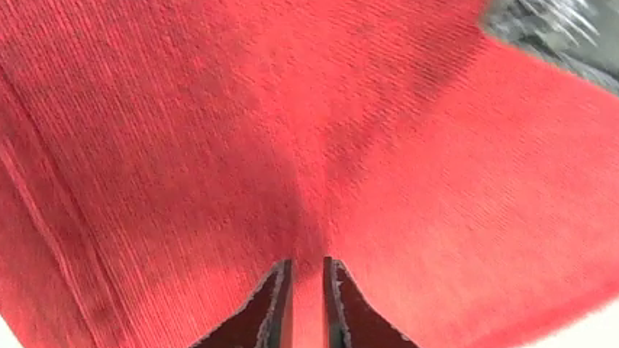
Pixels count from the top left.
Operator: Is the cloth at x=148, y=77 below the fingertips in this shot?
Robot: no
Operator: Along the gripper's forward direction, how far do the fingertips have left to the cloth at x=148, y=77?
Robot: 17 millimetres
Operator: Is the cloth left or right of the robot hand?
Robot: left
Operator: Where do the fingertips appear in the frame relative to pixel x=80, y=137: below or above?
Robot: below
